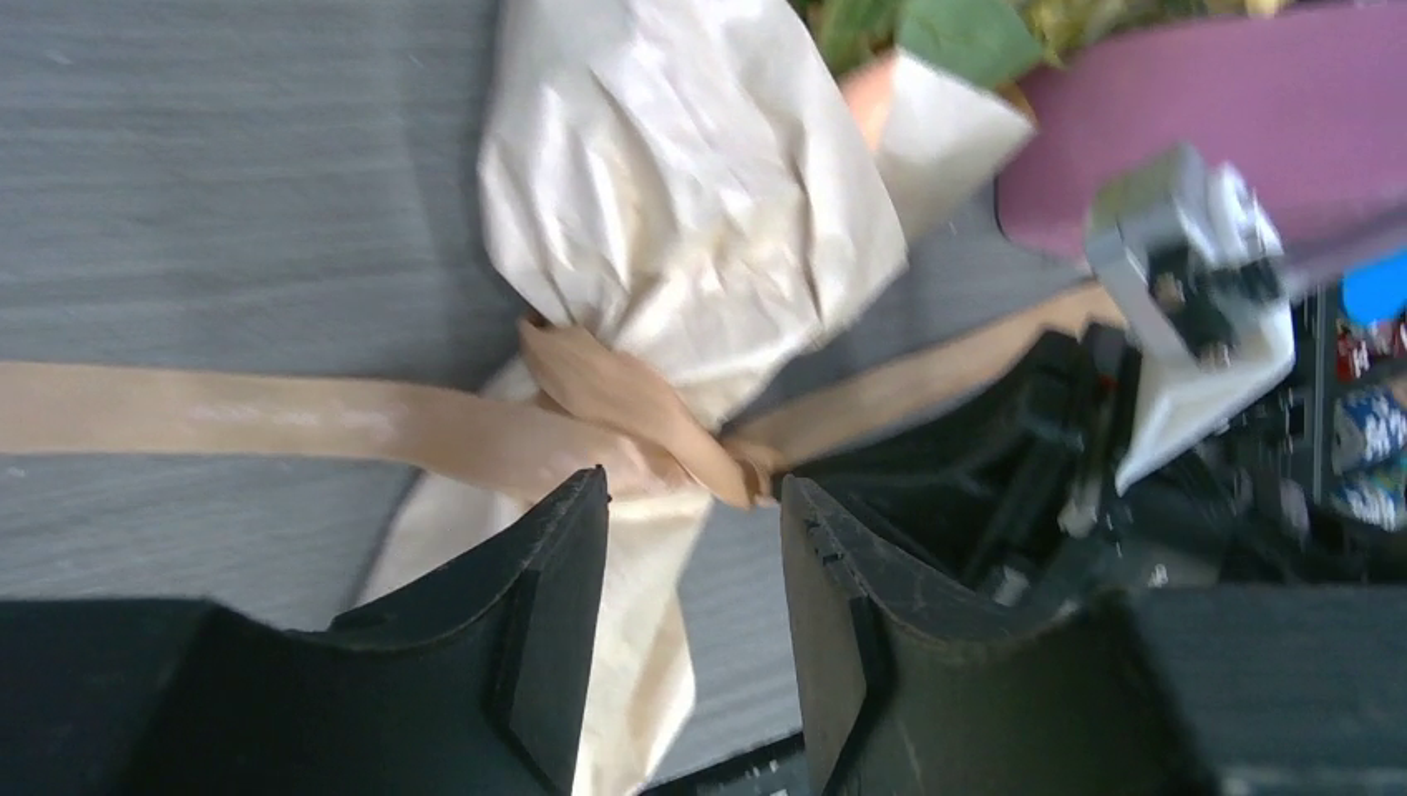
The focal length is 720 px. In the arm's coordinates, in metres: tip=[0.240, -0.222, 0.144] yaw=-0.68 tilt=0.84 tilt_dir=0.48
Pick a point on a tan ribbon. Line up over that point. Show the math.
Tan ribbon: at (505, 446)
Going straight down, the gripper lands at: (593, 435)
Gap right in the picture ≈ -0.025 m
Gap up in the picture ≈ -0.003 m
Picture right, in the arm's axes = (cos(yaw), sin(yaw)) = (cos(-0.68), sin(-0.68)) = (0.778, -0.629)
Picture up, in the arm's axes = (-sin(yaw), cos(yaw)) = (0.629, 0.778)
Move = gap right · picture right + gap up · picture up = -0.025 · (0.778, -0.629) + (-0.003) · (0.629, 0.778) = (-0.021, 0.013) m
New position = tip + move = (0.240, -0.222) + (-0.021, 0.013) = (0.219, -0.209) m
Length of the move = √((-0.021)² + 0.013²) = 0.025 m
Lined up before the move (within 0.02 m)? 0.025 ≥ 0.02, so no
